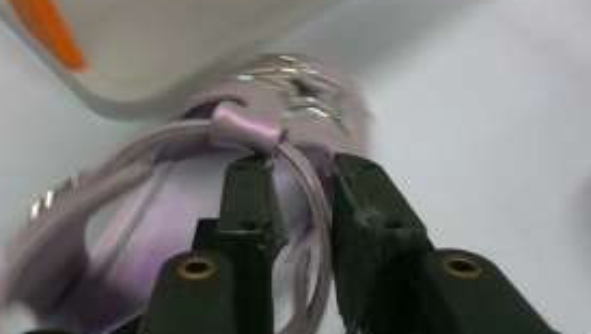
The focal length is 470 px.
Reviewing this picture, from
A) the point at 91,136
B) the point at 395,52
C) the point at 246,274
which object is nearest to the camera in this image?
the point at 246,274

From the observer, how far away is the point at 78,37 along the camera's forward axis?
204 millimetres

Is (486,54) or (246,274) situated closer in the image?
(246,274)

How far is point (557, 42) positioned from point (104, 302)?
0.287m

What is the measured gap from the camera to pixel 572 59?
11.12 inches

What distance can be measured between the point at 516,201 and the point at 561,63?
11.3 cm

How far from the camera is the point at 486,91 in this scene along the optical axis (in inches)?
9.90

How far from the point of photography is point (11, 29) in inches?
8.20

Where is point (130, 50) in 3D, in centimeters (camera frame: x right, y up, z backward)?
(-7.4, 5.2, -20.5)

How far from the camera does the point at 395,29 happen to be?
0.265 metres

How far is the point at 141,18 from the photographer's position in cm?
21.8

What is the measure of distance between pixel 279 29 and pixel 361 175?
0.157 meters

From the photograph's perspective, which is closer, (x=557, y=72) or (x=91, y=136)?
(x=91, y=136)

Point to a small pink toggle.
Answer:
[246,128]

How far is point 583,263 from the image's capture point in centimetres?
20.4

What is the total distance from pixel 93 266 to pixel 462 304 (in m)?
0.117

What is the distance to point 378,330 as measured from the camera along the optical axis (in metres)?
0.080

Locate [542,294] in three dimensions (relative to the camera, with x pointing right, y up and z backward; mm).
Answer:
(97, -50, -192)
